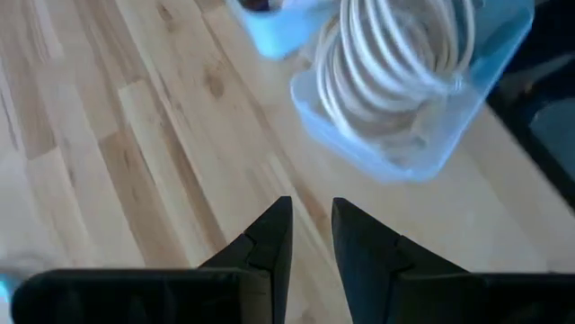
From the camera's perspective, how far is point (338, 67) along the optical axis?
22.9 centimetres

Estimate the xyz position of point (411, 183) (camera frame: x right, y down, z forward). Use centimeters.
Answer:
(12.8, 1.9, 30.4)

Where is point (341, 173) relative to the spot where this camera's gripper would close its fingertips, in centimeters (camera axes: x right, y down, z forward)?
(4.6, -1.0, 20.3)

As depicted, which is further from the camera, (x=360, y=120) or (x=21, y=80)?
(x=21, y=80)

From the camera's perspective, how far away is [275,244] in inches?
2.69

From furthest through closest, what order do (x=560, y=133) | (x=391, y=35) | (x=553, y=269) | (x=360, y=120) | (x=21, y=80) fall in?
(x=21, y=80) → (x=560, y=133) → (x=553, y=269) → (x=360, y=120) → (x=391, y=35)

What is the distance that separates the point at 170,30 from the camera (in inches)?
14.61

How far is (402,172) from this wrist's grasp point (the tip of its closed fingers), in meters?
0.143

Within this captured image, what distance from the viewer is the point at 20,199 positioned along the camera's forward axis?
0.331 meters

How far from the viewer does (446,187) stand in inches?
11.82

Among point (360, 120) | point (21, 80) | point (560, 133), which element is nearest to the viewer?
point (360, 120)

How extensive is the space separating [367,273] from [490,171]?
0.981ft

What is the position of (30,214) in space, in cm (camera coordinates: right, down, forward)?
(-29.2, 5.7, 32.5)

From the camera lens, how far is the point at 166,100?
34.8 cm

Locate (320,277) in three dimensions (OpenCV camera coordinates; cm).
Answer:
(3.1, 11.2, 28.9)

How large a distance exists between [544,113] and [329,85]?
0.257 metres

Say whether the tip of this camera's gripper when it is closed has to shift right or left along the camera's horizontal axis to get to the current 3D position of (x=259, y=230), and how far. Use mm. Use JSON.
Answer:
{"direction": "left", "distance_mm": 18}

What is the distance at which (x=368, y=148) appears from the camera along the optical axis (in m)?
0.238

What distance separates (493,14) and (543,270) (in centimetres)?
24.9

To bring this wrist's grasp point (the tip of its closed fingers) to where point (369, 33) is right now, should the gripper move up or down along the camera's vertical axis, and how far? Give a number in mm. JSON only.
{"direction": "up", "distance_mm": 114}

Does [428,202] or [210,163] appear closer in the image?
[428,202]

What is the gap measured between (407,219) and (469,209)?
6.3 centimetres

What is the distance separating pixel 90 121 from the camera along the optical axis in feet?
1.143

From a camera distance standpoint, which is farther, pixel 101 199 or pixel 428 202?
pixel 101 199

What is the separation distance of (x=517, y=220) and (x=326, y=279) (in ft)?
0.655

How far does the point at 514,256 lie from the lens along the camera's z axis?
28.1 centimetres

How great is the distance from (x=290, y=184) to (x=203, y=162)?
0.101 m
